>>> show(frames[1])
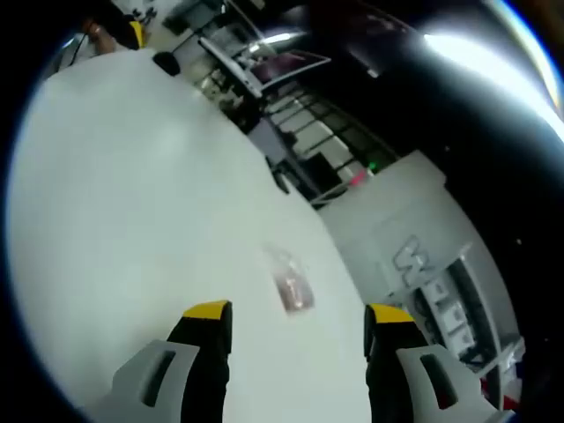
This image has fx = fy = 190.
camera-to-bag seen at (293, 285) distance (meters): 0.27
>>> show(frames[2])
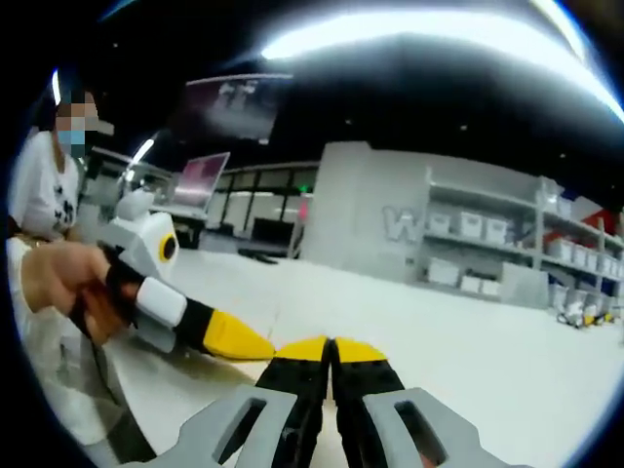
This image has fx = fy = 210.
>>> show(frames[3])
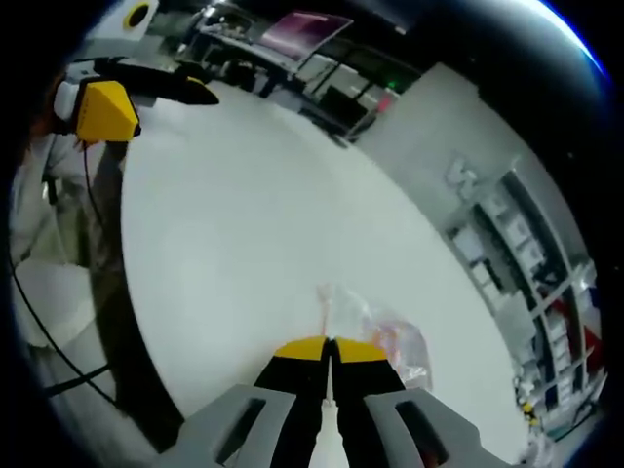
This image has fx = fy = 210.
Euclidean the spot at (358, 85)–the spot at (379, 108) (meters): 1.43
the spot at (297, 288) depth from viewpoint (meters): 0.14
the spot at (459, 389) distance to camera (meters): 0.18
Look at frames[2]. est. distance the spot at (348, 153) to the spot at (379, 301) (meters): 3.05
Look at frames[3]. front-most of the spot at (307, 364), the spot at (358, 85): spot at (307, 364)
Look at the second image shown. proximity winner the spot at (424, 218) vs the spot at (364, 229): spot at (424, 218)
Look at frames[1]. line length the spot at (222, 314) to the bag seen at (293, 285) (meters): 0.20
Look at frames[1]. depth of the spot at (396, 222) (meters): 2.44
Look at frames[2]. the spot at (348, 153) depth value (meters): 3.13
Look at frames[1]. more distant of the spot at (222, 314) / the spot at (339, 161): spot at (339, 161)
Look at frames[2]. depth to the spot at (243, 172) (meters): 4.80
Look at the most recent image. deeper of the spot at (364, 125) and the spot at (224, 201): spot at (364, 125)
